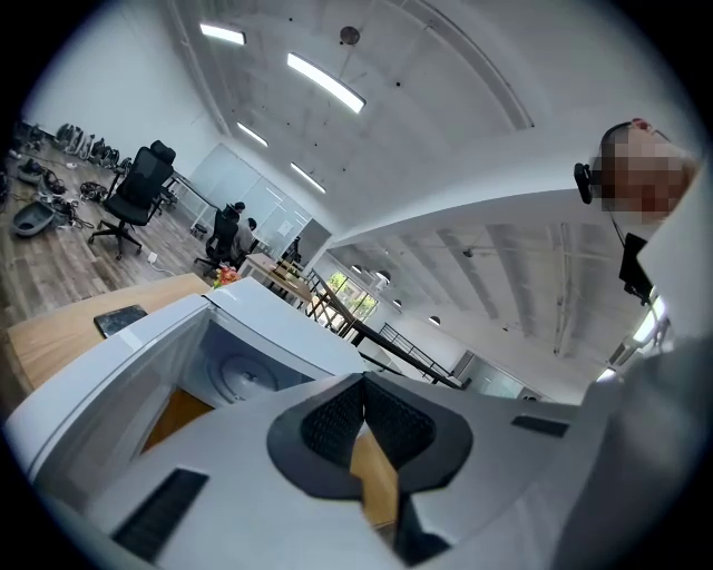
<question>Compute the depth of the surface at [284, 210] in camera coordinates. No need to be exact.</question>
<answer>Around 4.7 m.</answer>
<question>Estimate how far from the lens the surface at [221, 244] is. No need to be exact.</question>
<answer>Roughly 2.0 m from the viewpoint.</answer>
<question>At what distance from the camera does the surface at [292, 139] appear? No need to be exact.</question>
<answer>Close to 3.7 m.</answer>
